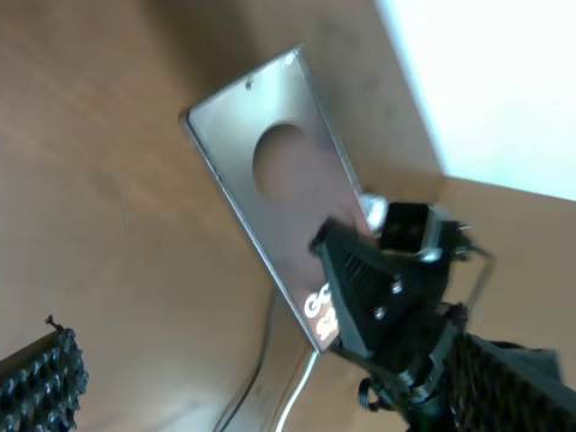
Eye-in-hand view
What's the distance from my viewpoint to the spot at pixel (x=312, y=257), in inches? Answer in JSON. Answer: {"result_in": 9.5}
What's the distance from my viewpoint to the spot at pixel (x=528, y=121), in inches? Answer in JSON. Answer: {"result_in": 25.6}
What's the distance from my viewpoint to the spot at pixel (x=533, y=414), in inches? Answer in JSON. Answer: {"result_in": 2.8}
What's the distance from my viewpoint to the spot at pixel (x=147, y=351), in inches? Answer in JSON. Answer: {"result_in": 13.7}
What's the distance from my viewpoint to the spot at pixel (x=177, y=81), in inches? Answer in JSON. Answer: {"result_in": 11.5}
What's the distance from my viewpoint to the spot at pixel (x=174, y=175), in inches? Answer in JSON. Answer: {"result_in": 12.5}
